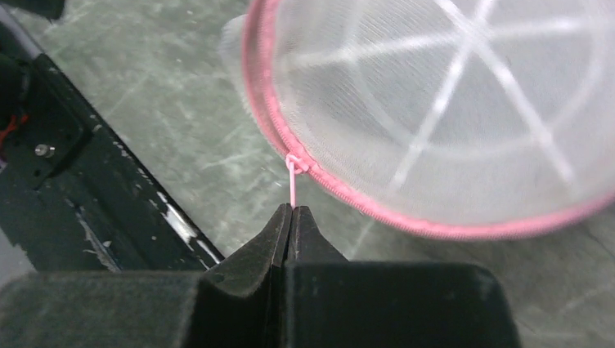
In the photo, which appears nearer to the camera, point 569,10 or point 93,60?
point 569,10

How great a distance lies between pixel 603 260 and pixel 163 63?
0.333 metres

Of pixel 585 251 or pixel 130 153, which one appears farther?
pixel 130 153

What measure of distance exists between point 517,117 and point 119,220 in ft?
0.896

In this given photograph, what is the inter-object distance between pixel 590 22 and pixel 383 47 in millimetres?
78

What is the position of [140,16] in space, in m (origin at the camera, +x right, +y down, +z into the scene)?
(-0.150, -0.141, 0.315)

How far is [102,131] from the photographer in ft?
0.981

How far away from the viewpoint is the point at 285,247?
9.7cm

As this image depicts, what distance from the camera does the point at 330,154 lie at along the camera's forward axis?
0.144m

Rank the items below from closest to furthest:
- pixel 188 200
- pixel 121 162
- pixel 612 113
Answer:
pixel 612 113 < pixel 188 200 < pixel 121 162

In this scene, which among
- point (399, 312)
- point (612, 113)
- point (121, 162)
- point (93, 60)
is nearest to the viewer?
point (399, 312)

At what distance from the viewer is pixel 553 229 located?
0.659ft

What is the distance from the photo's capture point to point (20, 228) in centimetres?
29.6

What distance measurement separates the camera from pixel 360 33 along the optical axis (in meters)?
0.139

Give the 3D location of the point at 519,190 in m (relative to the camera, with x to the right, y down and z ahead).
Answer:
(0.083, 0.007, 0.138)

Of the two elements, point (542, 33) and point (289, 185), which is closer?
point (542, 33)

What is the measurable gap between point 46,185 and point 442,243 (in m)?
0.315

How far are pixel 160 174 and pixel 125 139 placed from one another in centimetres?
4.9

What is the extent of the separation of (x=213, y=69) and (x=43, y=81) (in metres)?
0.169

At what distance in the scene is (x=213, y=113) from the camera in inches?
10.81

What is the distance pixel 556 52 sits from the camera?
13.4cm

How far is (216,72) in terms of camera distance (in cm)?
28.2

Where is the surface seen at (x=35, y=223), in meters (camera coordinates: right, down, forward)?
(-0.226, 0.041, 0.293)
